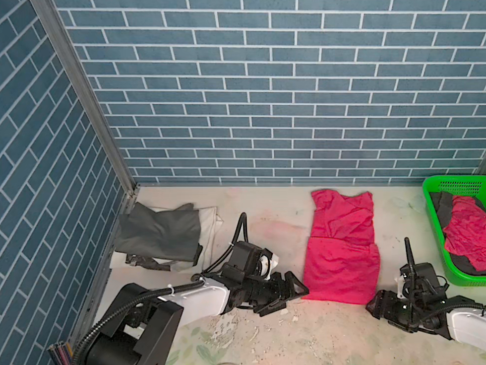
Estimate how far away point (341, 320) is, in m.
0.936
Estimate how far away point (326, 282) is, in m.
0.984
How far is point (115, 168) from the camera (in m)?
1.182
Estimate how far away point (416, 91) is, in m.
1.011
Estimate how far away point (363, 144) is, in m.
1.143
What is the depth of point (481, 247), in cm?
99.4
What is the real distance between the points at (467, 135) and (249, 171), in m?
0.699
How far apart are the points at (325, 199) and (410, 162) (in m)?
0.314
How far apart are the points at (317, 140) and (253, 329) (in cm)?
58.9
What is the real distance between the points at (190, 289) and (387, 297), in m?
0.458
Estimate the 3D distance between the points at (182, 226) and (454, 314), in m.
0.772
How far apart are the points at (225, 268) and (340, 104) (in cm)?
58.1
